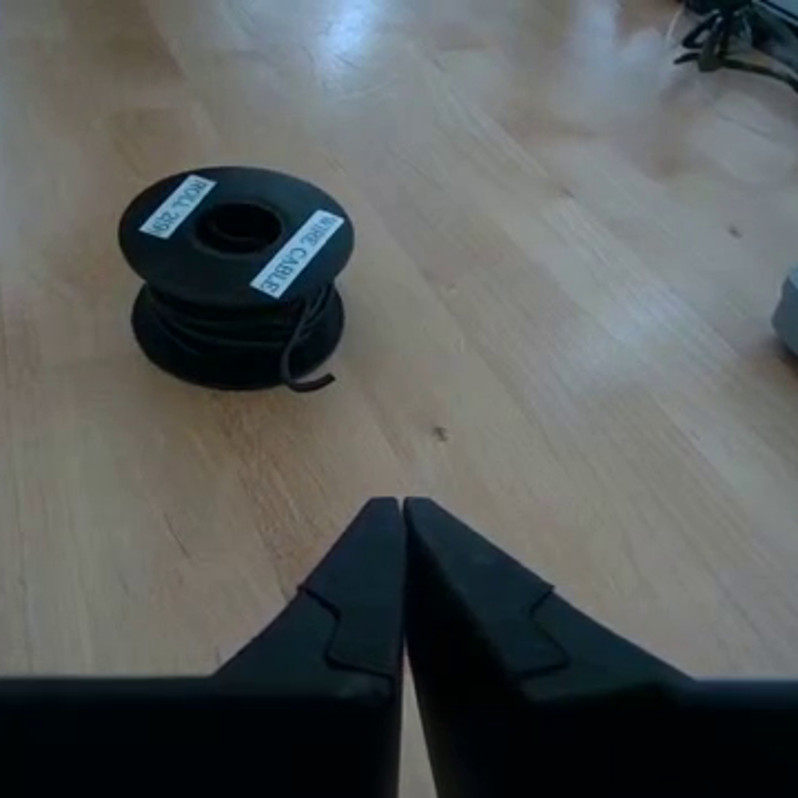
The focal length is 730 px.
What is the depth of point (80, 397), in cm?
20.5
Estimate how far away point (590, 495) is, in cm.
19.7
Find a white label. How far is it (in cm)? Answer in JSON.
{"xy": [289, 264], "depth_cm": 19.9}
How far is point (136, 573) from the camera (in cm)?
17.0
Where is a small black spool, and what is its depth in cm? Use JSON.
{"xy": [233, 233], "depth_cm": 21.4}
